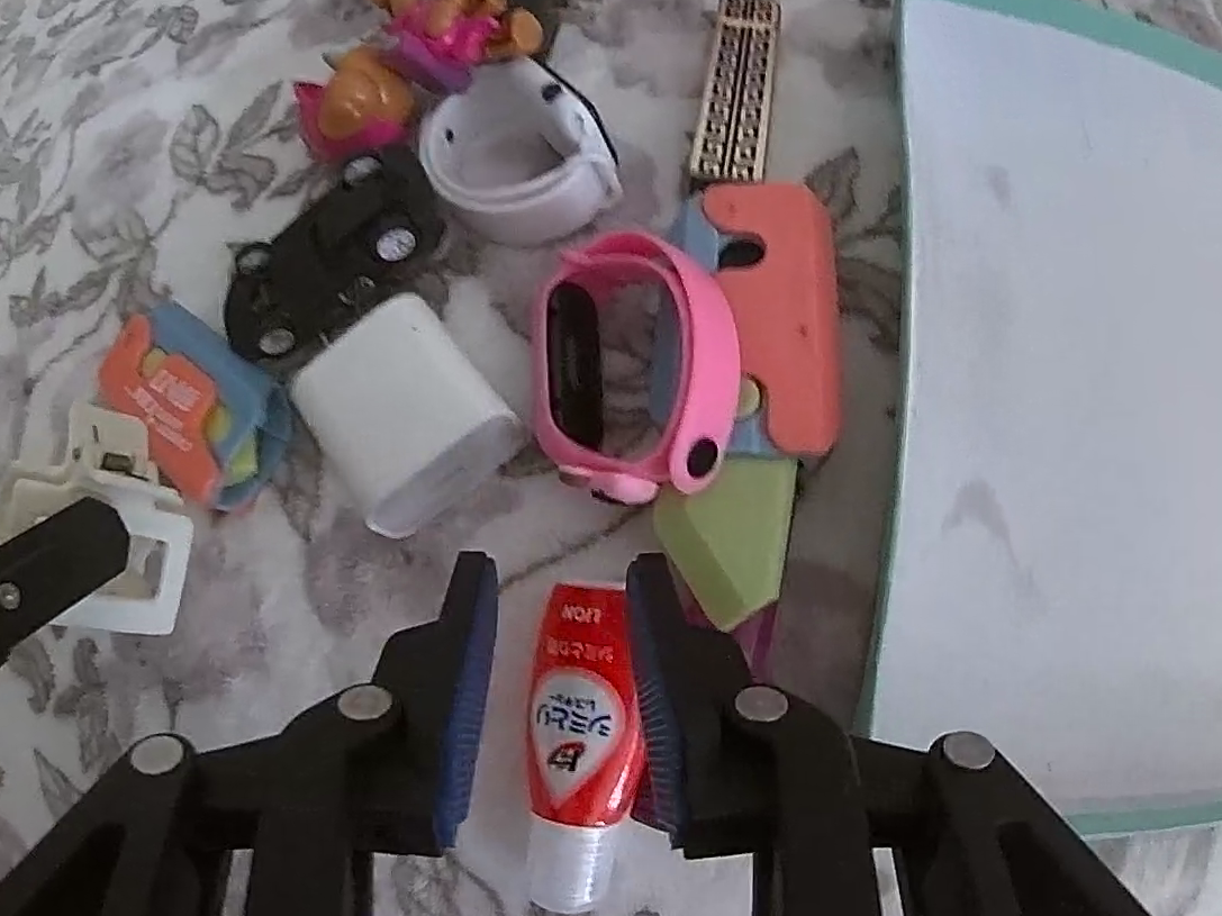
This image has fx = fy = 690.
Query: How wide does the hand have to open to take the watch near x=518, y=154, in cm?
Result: 4.6 centimetres.
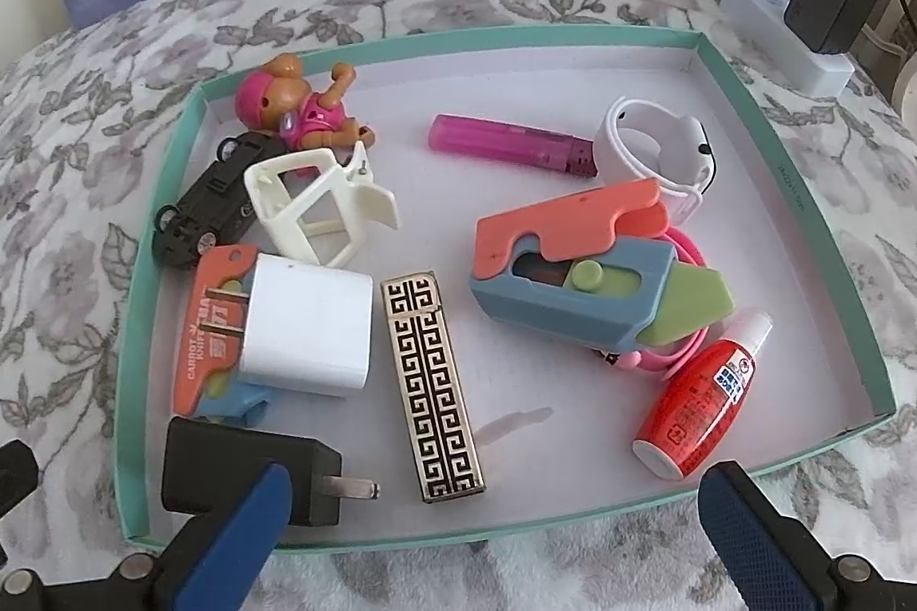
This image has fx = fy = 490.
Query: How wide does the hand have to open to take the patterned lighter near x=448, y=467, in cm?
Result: 1.9 centimetres.
